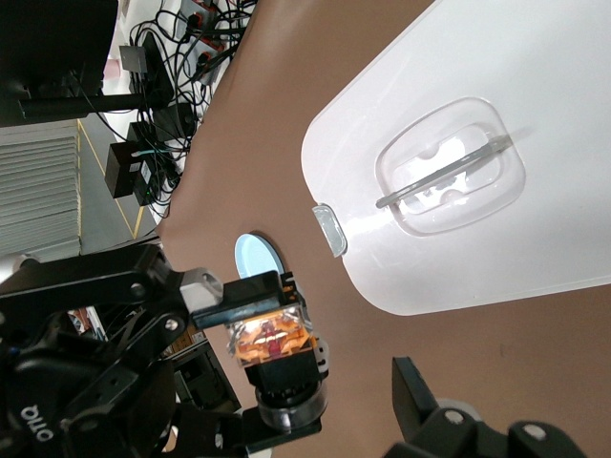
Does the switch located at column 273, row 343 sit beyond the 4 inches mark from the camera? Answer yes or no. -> yes
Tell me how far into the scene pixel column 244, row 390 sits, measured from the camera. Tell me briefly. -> 48.2 inches or so.
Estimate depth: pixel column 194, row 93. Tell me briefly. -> Maybe 34.5 inches.
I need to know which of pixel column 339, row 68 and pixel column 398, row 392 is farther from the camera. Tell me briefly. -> Pixel column 339, row 68, I'd say.
